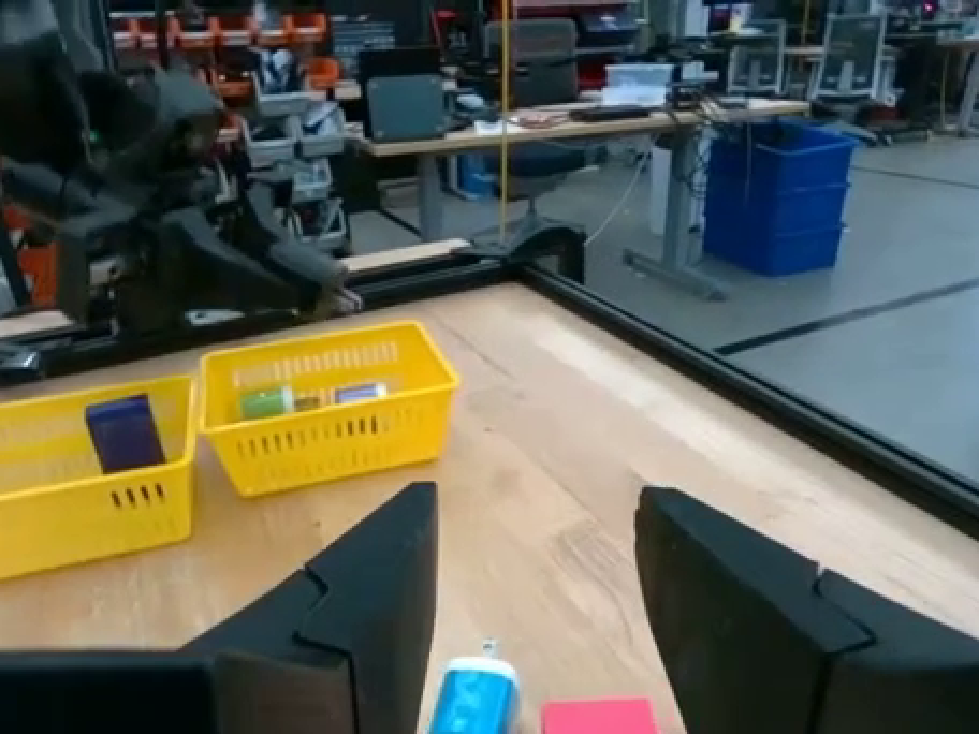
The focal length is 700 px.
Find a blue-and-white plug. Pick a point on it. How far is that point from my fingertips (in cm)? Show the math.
Where the fingertips would meet: at (536, 506), depth ≈ 10.9 cm
Blue-and-white plug: at (479, 690), depth ≈ 25.6 cm
Forward = object depth - fingertip depth = 25.6 - 10.9 = 14.7 cm
Right of the fingertips ≈ -0.6 cm
Down from the fingertips ≈ 9.3 cm
Straight-line distance = √(forward² + right² + down²) = √(14.7² + (-0.6)² + 9.3²) = 17.4 cm
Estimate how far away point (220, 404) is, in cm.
45.4
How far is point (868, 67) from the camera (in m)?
4.781
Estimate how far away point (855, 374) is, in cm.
223.1
